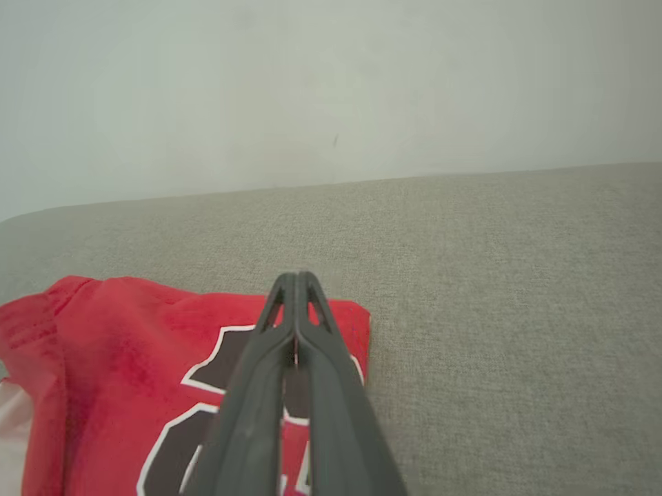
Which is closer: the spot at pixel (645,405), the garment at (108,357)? The spot at pixel (645,405) is nearer.
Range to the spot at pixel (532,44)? About 43cm from the camera.
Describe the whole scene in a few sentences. A piece of red cloth with black shapes outlined in white lies on a grey fabric-like surface at the lower left, with a bit of something white at the left edge. A plain pale wall fills the background. Dark gripper fingers reach in from the bottom, in front of the cloth.
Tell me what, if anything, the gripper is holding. The gripper's fingers are closed together and don't appear to be holding anything.
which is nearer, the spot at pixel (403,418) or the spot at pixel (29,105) Closer: the spot at pixel (403,418)
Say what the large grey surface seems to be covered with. It seems to be covered with a woven fabric.
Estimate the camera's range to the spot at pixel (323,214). About 32cm.
